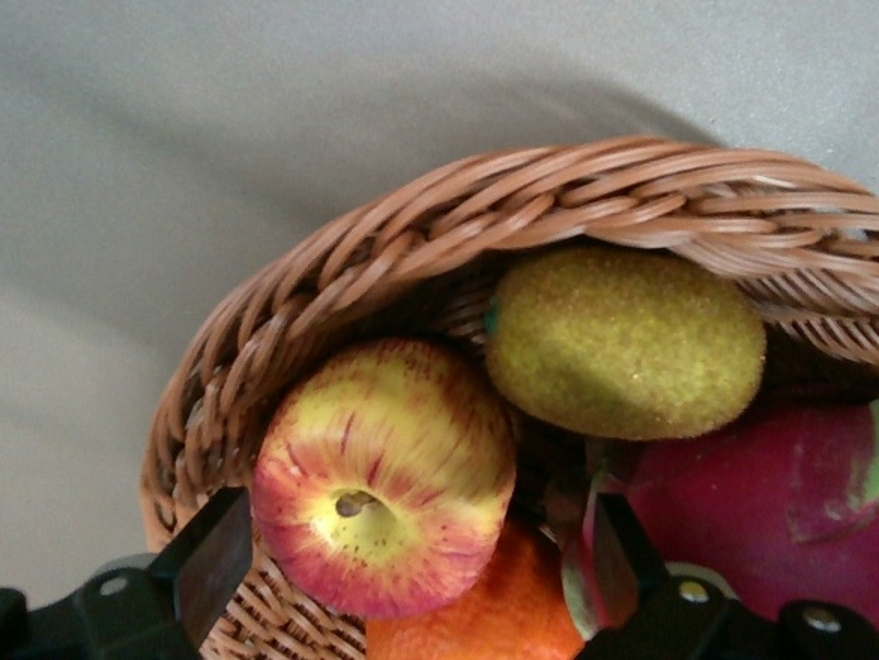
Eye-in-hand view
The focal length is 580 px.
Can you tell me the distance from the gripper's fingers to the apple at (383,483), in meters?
It measures 0.036 m.
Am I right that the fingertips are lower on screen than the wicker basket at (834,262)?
Yes.
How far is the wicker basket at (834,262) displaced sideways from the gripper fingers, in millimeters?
Around 86 mm right.
